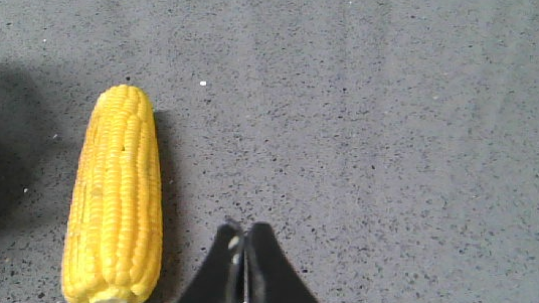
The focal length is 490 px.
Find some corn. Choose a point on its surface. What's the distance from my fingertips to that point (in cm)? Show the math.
Where the fingertips would meet: at (246, 259), depth: about 11.7 cm
Corn: at (113, 239), depth: about 24.7 cm
Forward = object depth - fingertip depth = 24.7 - 11.7 = 13.0 cm
Right of the fingertips: about -6.6 cm
Down from the fingertips: about 2.5 cm
Distance = sqrt(forward^2 + right^2 + down^2) = sqrt(13.0^2 + (-6.6)^2 + 2.5^2) = 14.8 cm
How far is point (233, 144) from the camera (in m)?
0.35
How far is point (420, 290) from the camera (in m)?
0.26
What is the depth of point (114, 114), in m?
0.32
